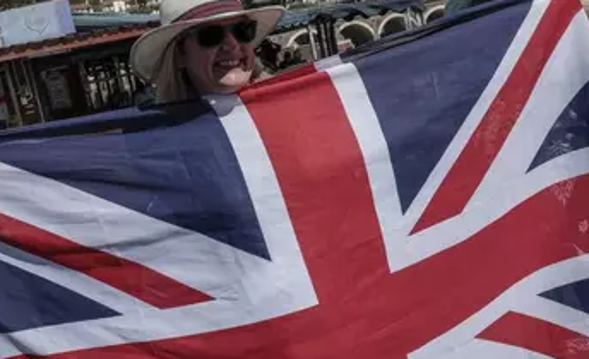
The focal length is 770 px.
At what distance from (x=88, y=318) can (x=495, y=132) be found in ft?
3.83

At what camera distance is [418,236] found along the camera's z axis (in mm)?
2002

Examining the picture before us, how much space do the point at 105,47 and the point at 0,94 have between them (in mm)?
2624

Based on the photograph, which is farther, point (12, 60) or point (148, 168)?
point (12, 60)

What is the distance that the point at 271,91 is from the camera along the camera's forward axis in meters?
2.00

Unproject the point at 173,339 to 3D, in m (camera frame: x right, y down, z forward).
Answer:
(-0.30, 0.40, 1.92)

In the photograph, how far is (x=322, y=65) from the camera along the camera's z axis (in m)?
2.05

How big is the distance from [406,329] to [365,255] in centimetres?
22

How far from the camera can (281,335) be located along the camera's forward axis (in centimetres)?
186

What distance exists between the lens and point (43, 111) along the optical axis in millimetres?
16804

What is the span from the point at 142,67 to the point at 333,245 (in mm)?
763

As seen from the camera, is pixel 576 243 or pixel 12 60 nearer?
pixel 576 243

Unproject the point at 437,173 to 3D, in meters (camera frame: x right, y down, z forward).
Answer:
(0.38, -0.02, 2.04)

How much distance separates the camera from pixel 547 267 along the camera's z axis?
2085 mm

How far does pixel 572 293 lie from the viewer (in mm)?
2089

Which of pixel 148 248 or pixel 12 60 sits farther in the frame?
pixel 12 60

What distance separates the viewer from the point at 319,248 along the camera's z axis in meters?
1.92

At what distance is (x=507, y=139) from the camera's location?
2074mm

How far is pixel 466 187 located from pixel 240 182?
60 centimetres

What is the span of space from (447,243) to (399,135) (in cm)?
31

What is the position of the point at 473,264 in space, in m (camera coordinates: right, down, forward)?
(0.47, 0.22, 2.03)
